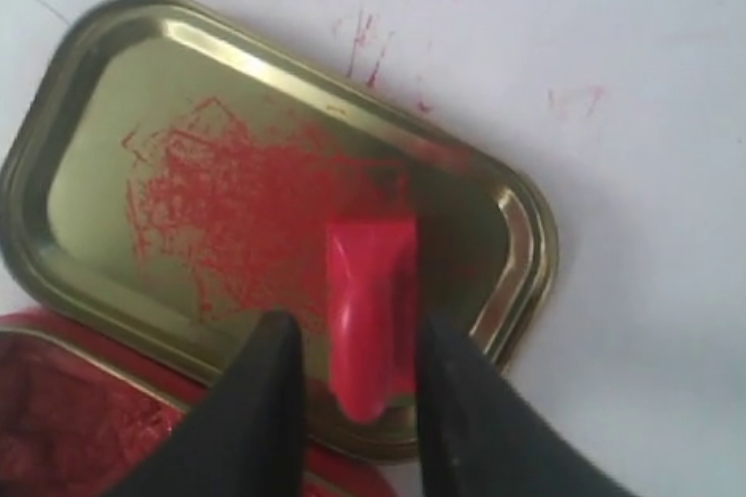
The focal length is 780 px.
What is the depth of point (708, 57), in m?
0.193
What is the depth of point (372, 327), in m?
0.154
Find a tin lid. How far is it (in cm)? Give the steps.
Pixel: (181, 164)
Edge pixels: (196, 380), (345, 83)
Apparent span = √((345 − 196)² + (380 − 83)²) = 332 px
Actual span ≈ 8.6 cm
Distance from the camera = focal length × actual span ÷ apparent span = 780 × 8.6 ÷ 332 = 20.2 cm
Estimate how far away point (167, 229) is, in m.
0.204
